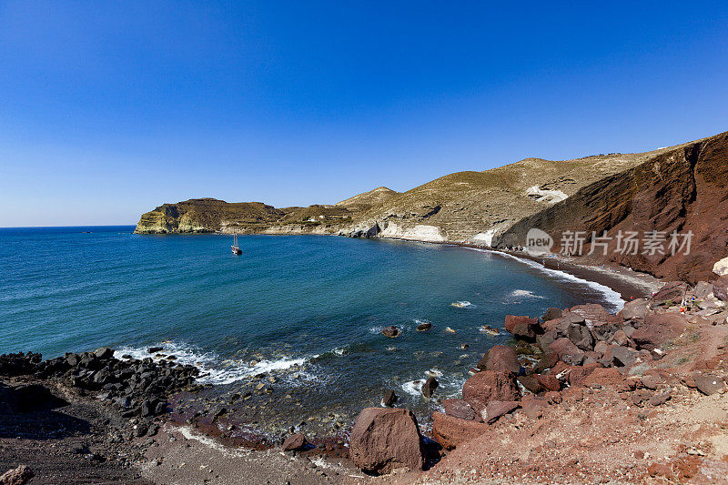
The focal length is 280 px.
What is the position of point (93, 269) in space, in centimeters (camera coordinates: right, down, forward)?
(-5113, 516, 5284)

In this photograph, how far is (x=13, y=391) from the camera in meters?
13.8

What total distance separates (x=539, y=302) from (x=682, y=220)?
24170 millimetres

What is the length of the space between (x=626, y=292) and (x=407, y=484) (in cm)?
3619

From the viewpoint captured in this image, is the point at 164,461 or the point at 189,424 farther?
the point at 189,424

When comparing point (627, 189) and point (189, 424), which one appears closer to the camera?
point (189, 424)

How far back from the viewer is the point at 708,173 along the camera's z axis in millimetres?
34781

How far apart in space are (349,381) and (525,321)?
15.6 m

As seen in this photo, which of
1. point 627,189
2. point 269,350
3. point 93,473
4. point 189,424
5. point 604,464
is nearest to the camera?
point 604,464

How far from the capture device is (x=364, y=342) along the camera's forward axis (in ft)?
72.7

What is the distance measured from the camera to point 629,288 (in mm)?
33344

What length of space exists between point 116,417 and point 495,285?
128 feet

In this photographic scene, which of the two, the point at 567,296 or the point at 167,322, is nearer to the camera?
the point at 167,322

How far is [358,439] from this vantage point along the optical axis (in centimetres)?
1078

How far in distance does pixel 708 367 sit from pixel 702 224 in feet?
116

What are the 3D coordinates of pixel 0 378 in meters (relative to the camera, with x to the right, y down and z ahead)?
(-21.01, 7.89, 16.17)

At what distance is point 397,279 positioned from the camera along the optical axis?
42.9m

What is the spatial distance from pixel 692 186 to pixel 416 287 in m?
37.8

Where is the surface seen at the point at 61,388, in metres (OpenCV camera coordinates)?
(-17.67, 8.50, 16.34)

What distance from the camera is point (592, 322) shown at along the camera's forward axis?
73.5 ft

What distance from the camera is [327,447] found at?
40.1 feet

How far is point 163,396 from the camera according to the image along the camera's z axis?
52.8 feet

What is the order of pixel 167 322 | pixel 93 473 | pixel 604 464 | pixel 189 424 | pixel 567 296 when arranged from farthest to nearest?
pixel 567 296 → pixel 167 322 → pixel 189 424 → pixel 93 473 → pixel 604 464
